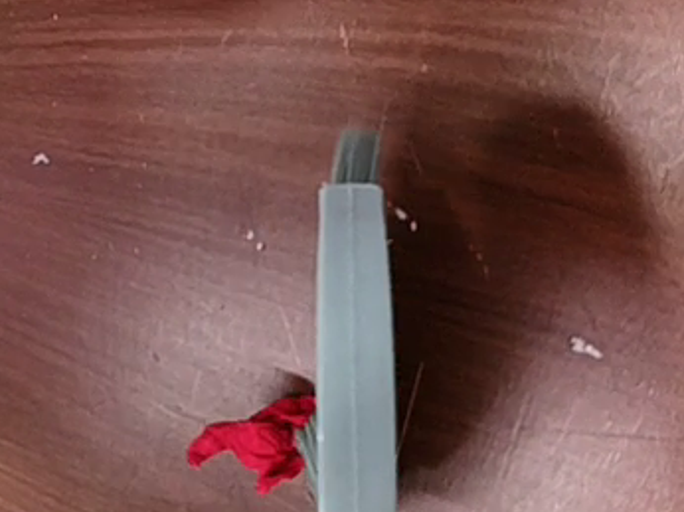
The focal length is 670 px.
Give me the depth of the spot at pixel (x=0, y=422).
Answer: It's about 10.7 inches away.
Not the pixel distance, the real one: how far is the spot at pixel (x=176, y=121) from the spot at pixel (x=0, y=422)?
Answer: I'd say 6.6 inches.
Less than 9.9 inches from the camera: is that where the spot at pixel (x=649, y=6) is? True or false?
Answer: true
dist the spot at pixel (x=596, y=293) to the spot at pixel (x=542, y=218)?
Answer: The distance is about 0.9 inches.
